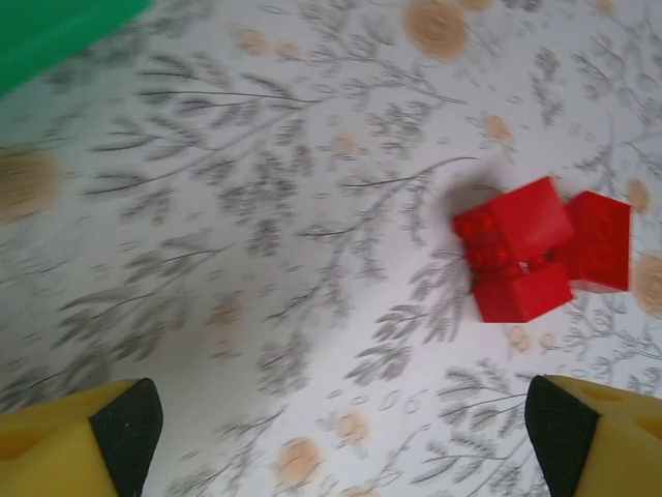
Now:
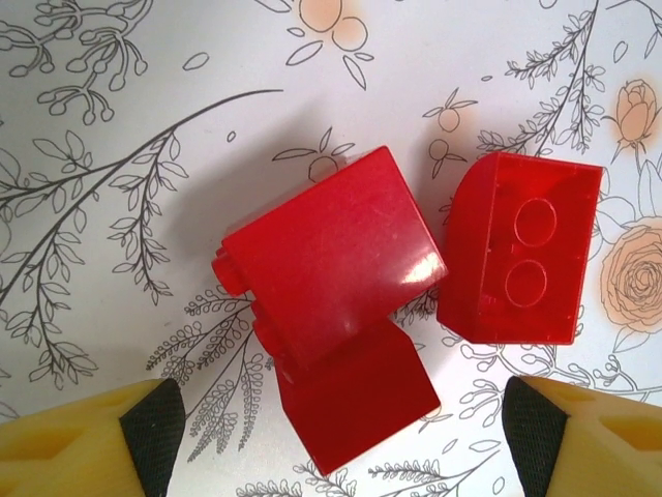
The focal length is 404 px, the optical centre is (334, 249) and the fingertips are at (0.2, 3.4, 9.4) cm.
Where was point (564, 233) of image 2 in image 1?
[617, 236]
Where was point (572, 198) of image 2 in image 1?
[619, 219]
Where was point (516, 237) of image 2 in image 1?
[597, 232]
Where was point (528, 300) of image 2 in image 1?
[604, 265]
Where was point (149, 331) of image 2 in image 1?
[413, 262]
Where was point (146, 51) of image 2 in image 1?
[425, 133]
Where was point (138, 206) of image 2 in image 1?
[415, 199]
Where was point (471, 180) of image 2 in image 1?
[571, 207]
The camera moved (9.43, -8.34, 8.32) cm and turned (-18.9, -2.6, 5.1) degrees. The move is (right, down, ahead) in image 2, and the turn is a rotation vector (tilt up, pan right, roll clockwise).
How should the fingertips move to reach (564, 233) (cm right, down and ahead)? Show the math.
In image 1: (617, 236)
Lens distortion: small
Without the rotation = (617, 236) rotated by (18.9, 2.6, -5.1) degrees = (661, 63)
Shift in y = 63 - 233 = -170 px
Pixels from centre = 63 - 249 = -186 px
Depth = (focal length * move down - pixels from centre * move ahead) / shift = (404 * (-8.34) - (-186) * 8.32) / (-170) = (-3369.36 - (-1547.52)) / (-170) = -1821.84 / (-170) = 10.7 cm
Right of the camera = (x - centre x) * depth / focal length = (564 - 334) * 10.7 / 404 = 6.1 cm
Down from the camera = (y - centre y) * depth / focal length = (233 - 249) * 10.7 / 404 = -0.4 cm
Offset = (right, down, depth) - fingertips = (6.1, -0.4, 10.7) - (0.2, 3.4, 9.4) = (5.9, -3.8, 1.3) cm
Between the fingers? no
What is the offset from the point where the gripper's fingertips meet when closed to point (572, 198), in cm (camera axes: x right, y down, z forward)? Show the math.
In image 1: (619, 219)
Lens distortion: small
Without the rotation = (619, 219) rotated by (18.9, 2.6, -5.1) degrees = (667, 42)
Shift in y = 42 - 198 = -156 px
Pixels from centre = 42 - 249 = -207 px
Depth = (focal length * move down - pixels from centre * move ahead) / shift = (404 * (-8.34) - (-207) * 8.32) / (-156) = (-3369.36 - (-1722.24)) / (-156) = -1647.12 / (-156) = 10.6 cm
Right of the camera = (x - centre x) * depth / focal length = (572 - 334) * 10.6 / 404 = 6.2 cm
Down from the camera = (y - centre y) * depth / focal length = (198 - 249) * 10.6 / 404 = -1.3 cm
Offset = (right, down, depth) - fingertips = (6.2, -1.3, 10.6) - (0.2, 3.4, 9.4) = (6.0, -4.7, 1.2) cm
Between the fingers? no
